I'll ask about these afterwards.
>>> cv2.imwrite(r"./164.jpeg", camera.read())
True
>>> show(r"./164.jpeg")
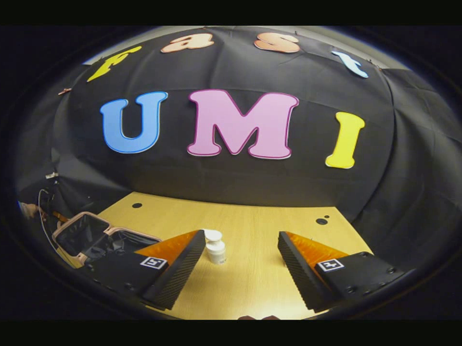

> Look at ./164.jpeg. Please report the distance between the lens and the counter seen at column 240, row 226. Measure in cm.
53.8cm
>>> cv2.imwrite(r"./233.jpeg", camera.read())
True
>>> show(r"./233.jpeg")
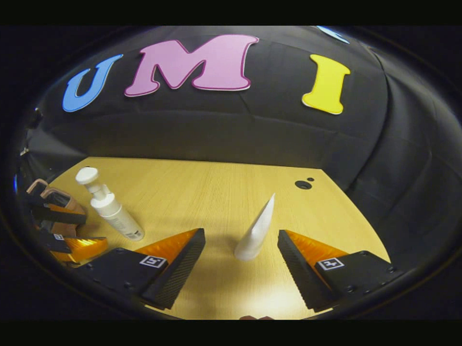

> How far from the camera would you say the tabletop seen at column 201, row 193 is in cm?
36.0cm
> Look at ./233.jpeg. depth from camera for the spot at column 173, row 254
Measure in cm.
8.7cm
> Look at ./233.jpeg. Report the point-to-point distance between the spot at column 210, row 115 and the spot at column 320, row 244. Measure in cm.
45.7cm
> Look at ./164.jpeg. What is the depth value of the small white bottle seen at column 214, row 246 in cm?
28.3cm
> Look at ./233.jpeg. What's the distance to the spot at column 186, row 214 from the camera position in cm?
28.7cm
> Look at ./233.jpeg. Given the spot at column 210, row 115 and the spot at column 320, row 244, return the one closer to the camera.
the spot at column 320, row 244
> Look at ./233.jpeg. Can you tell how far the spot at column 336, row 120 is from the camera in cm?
39.3cm
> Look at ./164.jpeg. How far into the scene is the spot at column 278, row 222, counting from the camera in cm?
56.2cm
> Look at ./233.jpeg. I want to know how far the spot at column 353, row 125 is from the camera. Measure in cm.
39.0cm
